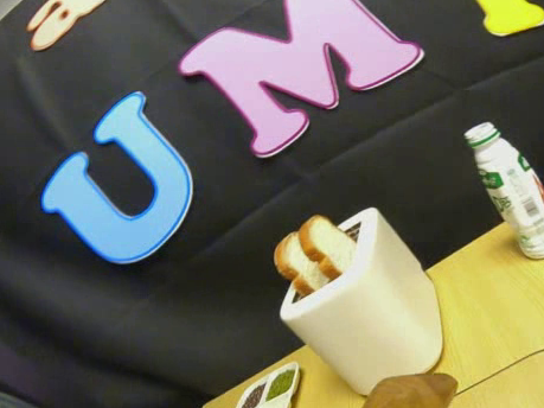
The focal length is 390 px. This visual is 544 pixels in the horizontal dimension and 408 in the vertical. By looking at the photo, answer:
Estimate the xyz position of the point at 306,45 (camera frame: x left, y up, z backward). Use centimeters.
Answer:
(-4.0, 34.1, -65.9)

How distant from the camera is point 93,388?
2.481 feet

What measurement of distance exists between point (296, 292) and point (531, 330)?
0.875 feet

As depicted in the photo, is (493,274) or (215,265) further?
(215,265)

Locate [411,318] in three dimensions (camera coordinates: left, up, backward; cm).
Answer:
(-14.0, -13.0, -34.7)

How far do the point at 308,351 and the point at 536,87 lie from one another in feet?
2.360

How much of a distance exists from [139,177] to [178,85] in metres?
0.208

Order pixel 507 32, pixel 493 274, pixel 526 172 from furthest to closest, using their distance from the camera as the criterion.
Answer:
pixel 507 32, pixel 493 274, pixel 526 172

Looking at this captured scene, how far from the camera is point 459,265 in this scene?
54.5 cm

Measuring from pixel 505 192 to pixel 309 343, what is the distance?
11.85 inches

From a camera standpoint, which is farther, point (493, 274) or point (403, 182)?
point (403, 182)

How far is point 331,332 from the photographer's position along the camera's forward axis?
0.361 meters

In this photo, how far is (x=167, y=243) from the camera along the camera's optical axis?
2.359 feet

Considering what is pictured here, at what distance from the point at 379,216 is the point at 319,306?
0.661 ft

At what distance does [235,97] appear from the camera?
27.03 inches

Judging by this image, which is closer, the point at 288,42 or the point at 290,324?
the point at 290,324

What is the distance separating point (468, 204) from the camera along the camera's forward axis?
0.637m

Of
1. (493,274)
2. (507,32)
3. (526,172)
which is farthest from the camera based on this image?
(507,32)

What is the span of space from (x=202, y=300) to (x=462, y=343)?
0.504 metres

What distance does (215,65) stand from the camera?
0.687 meters

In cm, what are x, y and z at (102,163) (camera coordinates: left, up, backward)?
(35.2, 11.5, -72.5)

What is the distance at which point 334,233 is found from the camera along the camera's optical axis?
459mm

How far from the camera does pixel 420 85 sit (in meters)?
0.630
